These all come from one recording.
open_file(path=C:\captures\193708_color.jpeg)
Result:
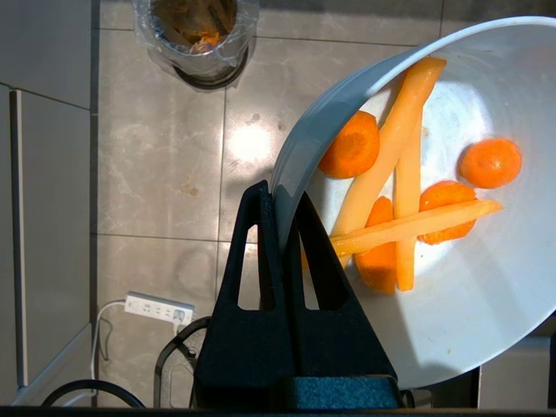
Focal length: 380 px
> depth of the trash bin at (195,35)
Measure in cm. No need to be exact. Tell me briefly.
Roughly 95 cm from the viewpoint.
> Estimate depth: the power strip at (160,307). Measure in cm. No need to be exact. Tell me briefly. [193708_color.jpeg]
112 cm, roughly.
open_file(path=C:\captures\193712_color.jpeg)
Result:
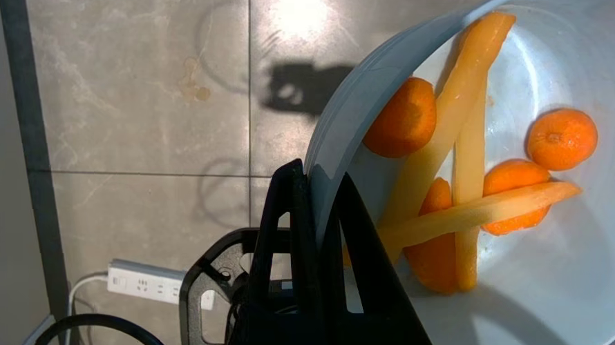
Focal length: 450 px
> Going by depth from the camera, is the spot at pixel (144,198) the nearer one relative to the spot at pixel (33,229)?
no
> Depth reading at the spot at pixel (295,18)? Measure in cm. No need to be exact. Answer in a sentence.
The depth is 75 cm.
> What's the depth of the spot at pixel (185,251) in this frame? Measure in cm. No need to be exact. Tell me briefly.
Looks like 85 cm.
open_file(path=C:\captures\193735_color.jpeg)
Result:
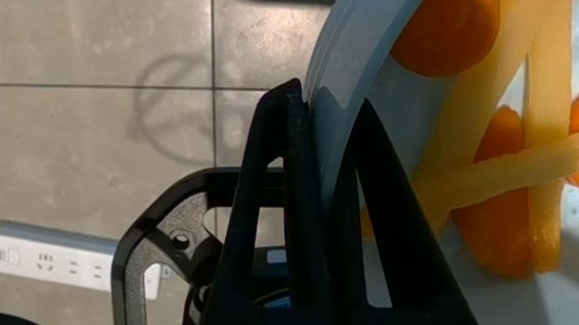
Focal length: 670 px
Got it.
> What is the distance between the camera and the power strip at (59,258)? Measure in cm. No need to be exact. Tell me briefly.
80 cm, roughly.
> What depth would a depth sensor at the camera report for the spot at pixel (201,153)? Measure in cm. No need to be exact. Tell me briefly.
Depth: 77 cm.
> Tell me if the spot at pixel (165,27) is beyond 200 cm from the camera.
no
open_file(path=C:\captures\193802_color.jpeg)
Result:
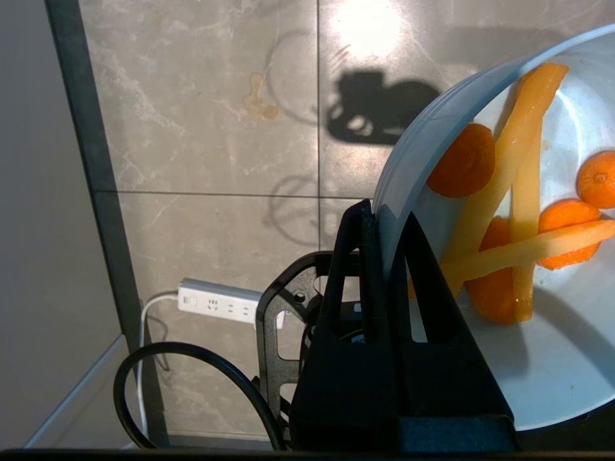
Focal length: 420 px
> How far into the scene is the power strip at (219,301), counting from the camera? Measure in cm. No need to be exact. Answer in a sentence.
The power strip at (219,301) sits about 82 cm away.
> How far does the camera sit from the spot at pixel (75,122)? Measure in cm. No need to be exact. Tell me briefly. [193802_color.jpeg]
75 cm.
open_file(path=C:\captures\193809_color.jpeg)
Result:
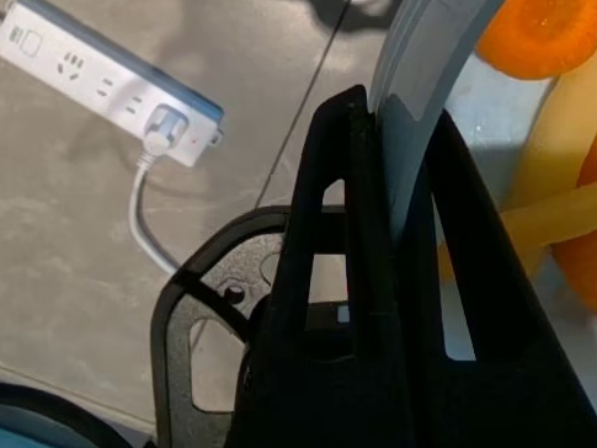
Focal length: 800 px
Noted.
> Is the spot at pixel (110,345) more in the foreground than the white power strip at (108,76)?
no
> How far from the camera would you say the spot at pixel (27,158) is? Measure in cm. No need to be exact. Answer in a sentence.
That's 79 cm.
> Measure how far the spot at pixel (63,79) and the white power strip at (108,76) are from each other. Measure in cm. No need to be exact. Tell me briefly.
Straight line: 4 cm.
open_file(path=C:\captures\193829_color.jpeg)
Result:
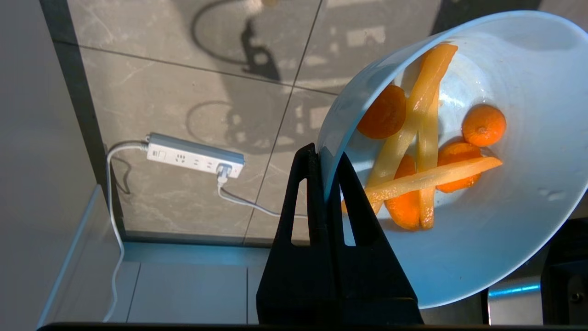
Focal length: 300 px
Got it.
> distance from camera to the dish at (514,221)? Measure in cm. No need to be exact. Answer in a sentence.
Its depth is about 14 cm.
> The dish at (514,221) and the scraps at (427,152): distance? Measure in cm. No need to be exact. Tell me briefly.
approx 5 cm
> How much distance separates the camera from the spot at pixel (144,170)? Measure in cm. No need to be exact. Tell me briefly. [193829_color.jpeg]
Roughly 73 cm.
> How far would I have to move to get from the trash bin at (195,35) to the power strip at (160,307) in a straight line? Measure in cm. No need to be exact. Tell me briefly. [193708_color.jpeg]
~78 cm
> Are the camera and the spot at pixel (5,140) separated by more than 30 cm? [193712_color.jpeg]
yes
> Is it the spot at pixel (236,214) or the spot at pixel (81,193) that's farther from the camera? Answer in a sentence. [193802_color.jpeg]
The spot at pixel (236,214), it's more distant.
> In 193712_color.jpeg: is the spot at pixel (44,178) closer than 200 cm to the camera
yes
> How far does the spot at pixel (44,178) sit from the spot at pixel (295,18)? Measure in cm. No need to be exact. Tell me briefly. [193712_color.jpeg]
Roughly 55 cm in a straight line.
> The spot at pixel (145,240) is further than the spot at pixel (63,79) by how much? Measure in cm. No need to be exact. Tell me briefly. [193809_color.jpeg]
11 cm.
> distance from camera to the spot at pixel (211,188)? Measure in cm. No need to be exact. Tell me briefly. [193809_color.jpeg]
Roughly 79 cm from the viewpoint.
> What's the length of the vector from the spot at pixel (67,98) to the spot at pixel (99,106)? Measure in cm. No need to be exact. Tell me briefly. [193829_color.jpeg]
About 15 cm, straight-line.
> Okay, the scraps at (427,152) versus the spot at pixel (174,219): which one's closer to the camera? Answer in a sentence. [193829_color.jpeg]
The scraps at (427,152) are in front.
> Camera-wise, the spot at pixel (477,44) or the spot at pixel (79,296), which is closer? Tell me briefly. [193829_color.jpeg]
The spot at pixel (477,44).
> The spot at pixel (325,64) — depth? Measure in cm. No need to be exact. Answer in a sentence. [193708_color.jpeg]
It's roughly 110 cm from the lens.
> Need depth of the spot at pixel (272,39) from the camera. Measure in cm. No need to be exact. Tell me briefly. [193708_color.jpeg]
Estimated at 107 cm.
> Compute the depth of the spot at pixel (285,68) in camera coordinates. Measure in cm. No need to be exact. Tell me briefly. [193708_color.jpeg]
Depth: 109 cm.
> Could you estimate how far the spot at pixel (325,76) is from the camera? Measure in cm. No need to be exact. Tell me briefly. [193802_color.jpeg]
Looks like 67 cm.
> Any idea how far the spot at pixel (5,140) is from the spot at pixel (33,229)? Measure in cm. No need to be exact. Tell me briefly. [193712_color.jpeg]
16 cm
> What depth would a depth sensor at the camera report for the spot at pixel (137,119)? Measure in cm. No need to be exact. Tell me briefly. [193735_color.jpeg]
Close to 76 cm.
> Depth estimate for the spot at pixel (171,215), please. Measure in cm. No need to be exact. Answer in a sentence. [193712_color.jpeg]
Its depth is about 83 cm.
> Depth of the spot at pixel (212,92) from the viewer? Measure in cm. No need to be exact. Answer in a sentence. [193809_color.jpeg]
I'd say 75 cm.
